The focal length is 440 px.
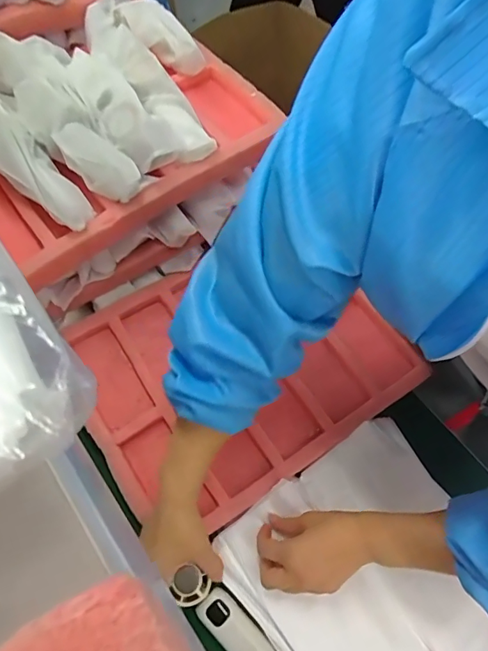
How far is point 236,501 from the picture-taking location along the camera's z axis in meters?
0.529

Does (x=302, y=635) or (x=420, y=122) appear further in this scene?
(x=302, y=635)

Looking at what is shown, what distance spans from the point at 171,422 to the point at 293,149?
1.277ft

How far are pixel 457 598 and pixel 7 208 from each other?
2.223 ft

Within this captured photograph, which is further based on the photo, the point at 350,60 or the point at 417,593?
the point at 417,593

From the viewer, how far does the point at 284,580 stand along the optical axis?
0.450 m

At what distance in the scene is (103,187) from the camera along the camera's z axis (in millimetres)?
509

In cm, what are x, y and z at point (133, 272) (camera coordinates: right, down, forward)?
(-15.3, -6.8, 61.9)

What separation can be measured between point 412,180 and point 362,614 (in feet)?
1.493

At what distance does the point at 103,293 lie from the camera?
614 millimetres

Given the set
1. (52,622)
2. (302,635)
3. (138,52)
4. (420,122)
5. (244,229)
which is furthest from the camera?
(138,52)

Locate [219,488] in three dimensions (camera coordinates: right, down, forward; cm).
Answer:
(-3.1, 20.4, 53.2)

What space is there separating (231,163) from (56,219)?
221mm

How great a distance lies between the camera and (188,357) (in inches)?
16.02

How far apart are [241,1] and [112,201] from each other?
1199 mm

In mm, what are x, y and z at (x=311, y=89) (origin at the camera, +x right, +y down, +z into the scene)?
(38, -133, 270)

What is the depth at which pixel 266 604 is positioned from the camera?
459 millimetres

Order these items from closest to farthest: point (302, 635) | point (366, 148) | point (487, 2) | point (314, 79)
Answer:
point (487, 2) → point (366, 148) → point (314, 79) → point (302, 635)

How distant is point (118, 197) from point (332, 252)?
307 millimetres

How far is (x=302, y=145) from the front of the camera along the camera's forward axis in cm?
28.2

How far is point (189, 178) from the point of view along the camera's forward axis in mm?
545

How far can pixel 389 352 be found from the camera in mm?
617

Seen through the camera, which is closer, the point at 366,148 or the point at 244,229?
the point at 366,148
